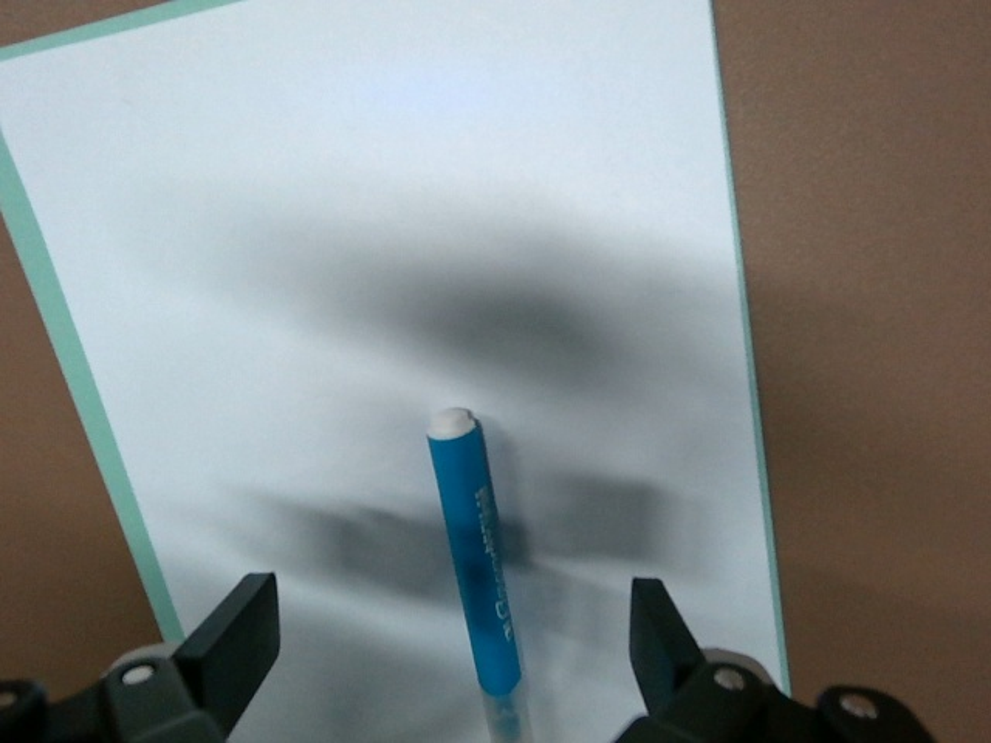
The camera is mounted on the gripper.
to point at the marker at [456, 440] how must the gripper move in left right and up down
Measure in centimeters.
It needs 0.2 centimeters to the left and 3.7 centimeters up.
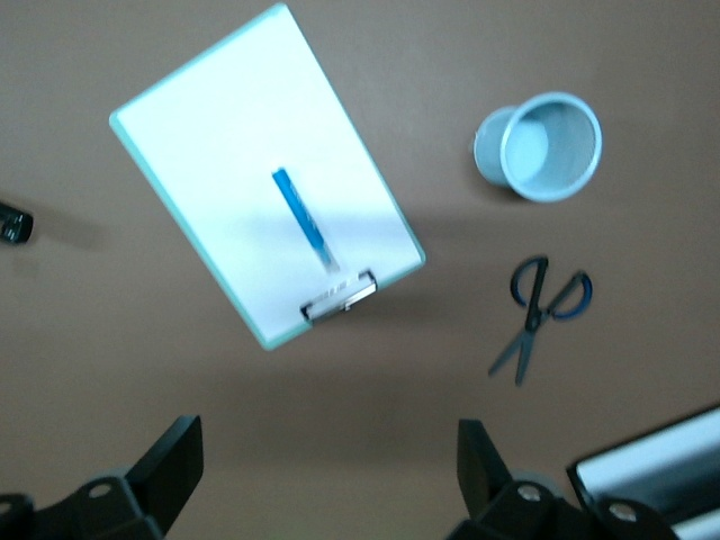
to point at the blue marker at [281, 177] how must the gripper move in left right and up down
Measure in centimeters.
It needs 7.2 centimeters to the left and 12.5 centimeters up.
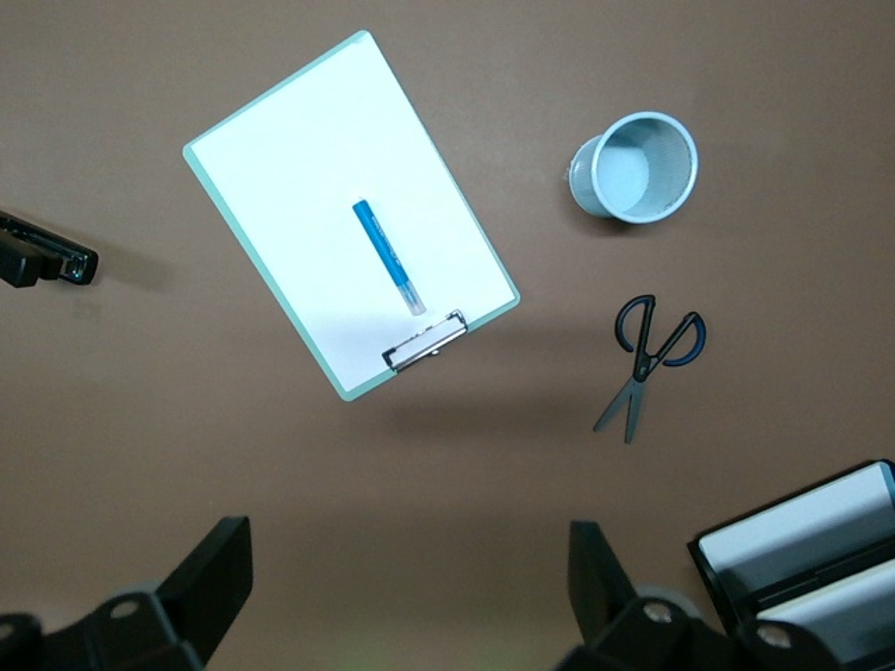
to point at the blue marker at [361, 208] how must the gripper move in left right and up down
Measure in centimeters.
It needs 7.5 centimeters to the left and 14.4 centimeters up.
